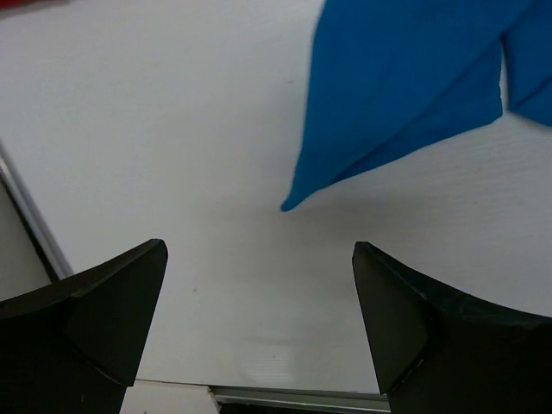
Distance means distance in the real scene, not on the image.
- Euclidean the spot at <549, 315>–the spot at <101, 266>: 296 mm
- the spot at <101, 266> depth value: 110 mm
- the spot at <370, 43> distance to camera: 206 mm
